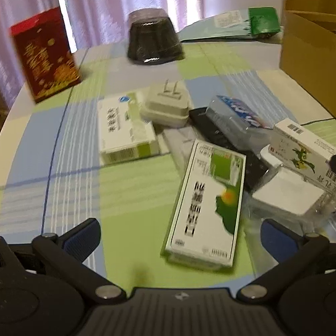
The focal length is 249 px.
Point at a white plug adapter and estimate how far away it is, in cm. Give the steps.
Pixel: (168, 104)
Endpoints: (145, 95), (190, 109)
Size in pixels = √((190 − 145)² + (109 − 95)²) = 47 px
Physical size ≈ 6.1 cm
Depth = focal length × physical size ÷ size in pixels = 249 × 6.1 ÷ 47 = 32.3 cm
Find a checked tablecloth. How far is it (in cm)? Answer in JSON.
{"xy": [71, 154], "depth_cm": 31.9}
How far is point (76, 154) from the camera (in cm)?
32.0
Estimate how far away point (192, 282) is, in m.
0.198
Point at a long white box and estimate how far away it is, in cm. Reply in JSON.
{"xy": [317, 154], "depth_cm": 22.4}
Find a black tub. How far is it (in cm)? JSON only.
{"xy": [154, 37], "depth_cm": 46.5}
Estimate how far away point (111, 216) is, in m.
0.251
